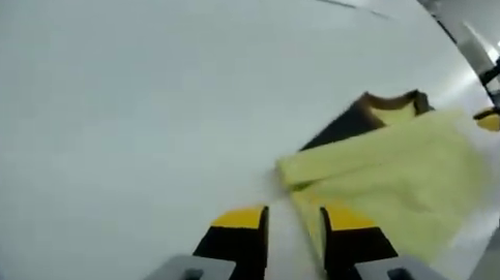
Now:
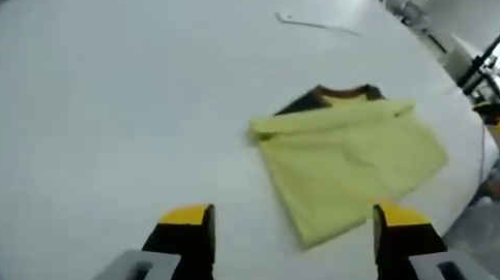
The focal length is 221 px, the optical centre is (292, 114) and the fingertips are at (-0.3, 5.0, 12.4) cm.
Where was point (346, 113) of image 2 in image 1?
[399, 134]
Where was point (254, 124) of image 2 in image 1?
[284, 168]
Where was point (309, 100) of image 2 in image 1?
[355, 116]
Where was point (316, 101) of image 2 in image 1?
[363, 117]
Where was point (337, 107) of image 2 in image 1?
[391, 128]
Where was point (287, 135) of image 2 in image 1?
[331, 179]
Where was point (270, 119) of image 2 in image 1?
[306, 155]
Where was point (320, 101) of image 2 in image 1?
[368, 117]
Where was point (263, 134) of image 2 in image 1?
[299, 183]
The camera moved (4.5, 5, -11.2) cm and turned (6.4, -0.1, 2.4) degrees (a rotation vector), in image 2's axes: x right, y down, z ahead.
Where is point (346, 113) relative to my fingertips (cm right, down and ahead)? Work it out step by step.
Same point in image 1: (399, 134)
Lens distortion: too large to triangulate
Estimated depth ≈ 35.6 cm
Right of the camera ≈ 8.8 cm
Down from the camera ≈ -0.3 cm
From the fingertips = (right, down, depth) − fingertips = (8.8, -0.3, 35.6) − (-0.3, 5.0, 12.4) = (9.1, -5.3, 23.2) cm
If I closed now, would that point be between the fingertips? no
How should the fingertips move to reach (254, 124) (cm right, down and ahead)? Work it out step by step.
Same point in image 1: (284, 168)
Lens distortion: small
Corrected for the turn = (284, 168) rotated by (-6.4, 0.1, -2.4) degrees = (287, 195)
Disparity in y = 195 − 124 = 71 px
Pixels from centre = 195 − 114 = 81 px
Depth = (focal length × move down − pixels from centre × move ahead) ÷ disparity = (221 × 5 − 81 × (-11.2)) ÷ 71 = (1105 − (-907.2)) ÷ 71 = 2012.2 ÷ 71 = 28.3 cm
Right of the camera ≈ -5.0 cm
Down from the camera ≈ 1.2 cm
From the fingertips = (right, down, depth) − fingertips = (-5.0, 1.2, 28.3) − (-0.3, 5.0, 12.4) = (-4.7, -3.8, 15.9) cm
If I closed now, would that point be between the fingertips? no
